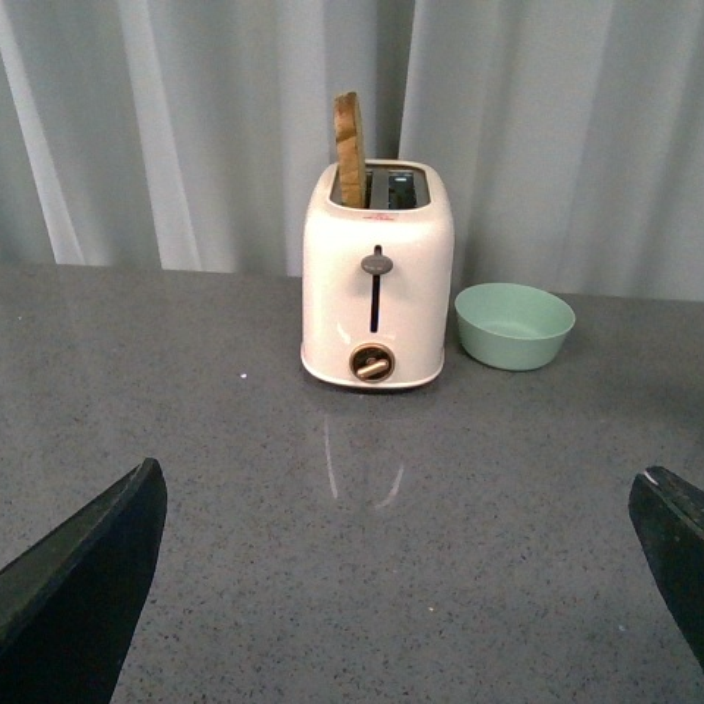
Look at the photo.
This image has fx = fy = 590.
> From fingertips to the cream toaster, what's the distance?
0.363 m
